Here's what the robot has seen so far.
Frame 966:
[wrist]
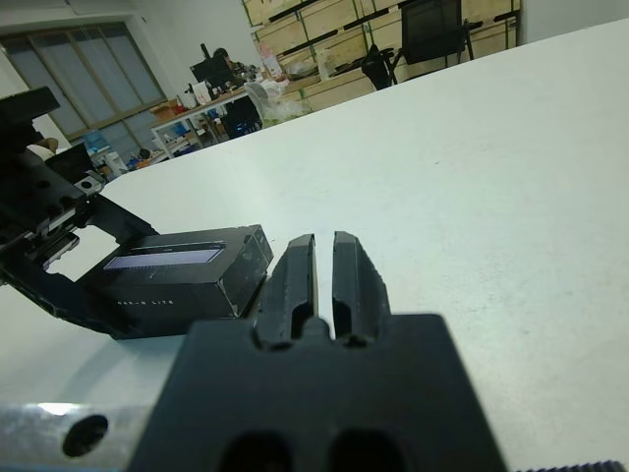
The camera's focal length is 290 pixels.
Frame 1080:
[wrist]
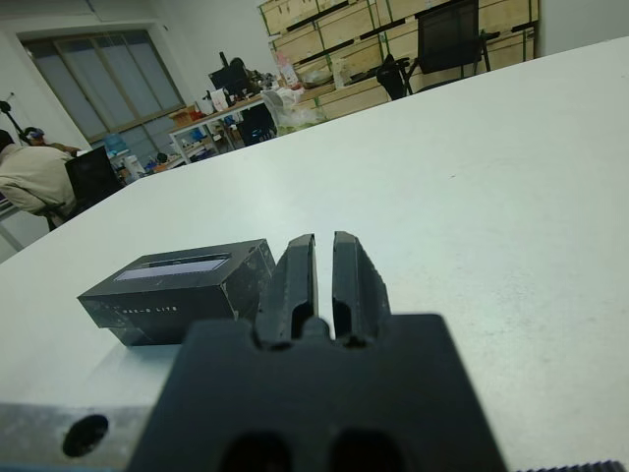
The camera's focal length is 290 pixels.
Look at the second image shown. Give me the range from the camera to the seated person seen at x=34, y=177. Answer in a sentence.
Its depth is about 5.4 feet.
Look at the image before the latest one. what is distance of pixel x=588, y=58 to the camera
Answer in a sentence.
It's about 1.1 feet away.
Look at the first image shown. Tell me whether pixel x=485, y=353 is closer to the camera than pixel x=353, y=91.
yep
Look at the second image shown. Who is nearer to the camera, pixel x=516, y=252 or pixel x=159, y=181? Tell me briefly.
Closer: pixel x=516, y=252
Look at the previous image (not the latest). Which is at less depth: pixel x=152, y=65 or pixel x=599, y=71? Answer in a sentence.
It looks like pixel x=599, y=71 is nearer.
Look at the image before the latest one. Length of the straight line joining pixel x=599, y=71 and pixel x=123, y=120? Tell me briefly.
Looks like 16.6 feet.
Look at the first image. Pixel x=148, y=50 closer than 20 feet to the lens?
yep
